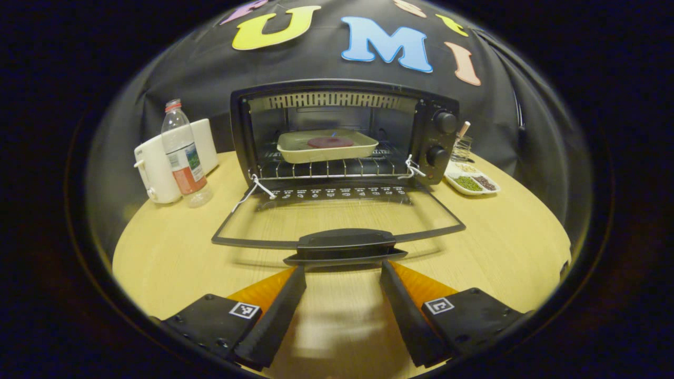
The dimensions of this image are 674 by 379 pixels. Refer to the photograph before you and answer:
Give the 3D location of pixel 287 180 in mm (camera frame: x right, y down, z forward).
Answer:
(-84, -23, 277)

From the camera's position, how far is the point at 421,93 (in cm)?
18.1

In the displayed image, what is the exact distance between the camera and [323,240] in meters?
0.152

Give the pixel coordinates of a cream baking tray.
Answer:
(326,145)

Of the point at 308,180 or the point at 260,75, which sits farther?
the point at 260,75

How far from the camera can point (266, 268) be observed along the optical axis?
16.9 cm

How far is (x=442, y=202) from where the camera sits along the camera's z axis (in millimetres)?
277

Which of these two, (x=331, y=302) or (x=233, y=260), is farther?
(x=233, y=260)

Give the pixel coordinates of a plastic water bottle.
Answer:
[181, 152]

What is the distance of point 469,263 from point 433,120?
0.245 m

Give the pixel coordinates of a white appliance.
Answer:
(158, 162)

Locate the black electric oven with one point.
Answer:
(342, 131)

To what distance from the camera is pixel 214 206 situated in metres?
0.274

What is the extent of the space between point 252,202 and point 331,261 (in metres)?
0.209

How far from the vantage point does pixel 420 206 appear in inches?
10.45

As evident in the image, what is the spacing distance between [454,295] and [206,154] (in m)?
0.550

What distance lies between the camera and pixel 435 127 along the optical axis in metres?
0.214

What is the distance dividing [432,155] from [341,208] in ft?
0.599

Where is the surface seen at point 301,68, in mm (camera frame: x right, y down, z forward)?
(-114, -458, 397)

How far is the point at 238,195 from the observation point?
1.011ft

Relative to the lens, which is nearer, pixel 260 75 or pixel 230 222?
pixel 230 222
